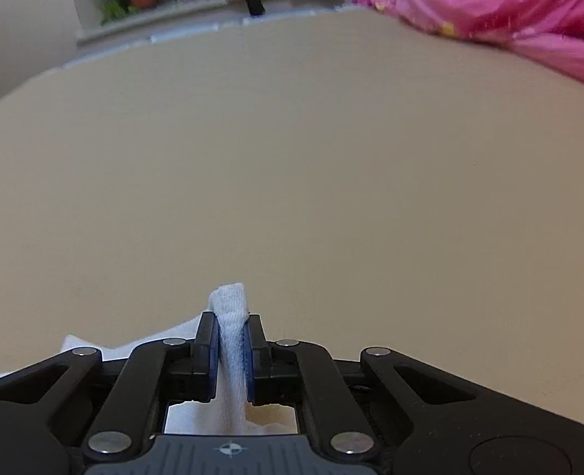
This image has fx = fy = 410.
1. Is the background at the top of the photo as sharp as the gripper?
No, the background at the top is blurrier than the gripper.
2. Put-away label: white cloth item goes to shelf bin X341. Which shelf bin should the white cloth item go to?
Bin X341
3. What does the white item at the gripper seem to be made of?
It seems to be made of soft fabric.
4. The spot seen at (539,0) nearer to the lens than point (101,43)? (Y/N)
Y
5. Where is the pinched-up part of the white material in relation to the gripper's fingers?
Between the two fingers
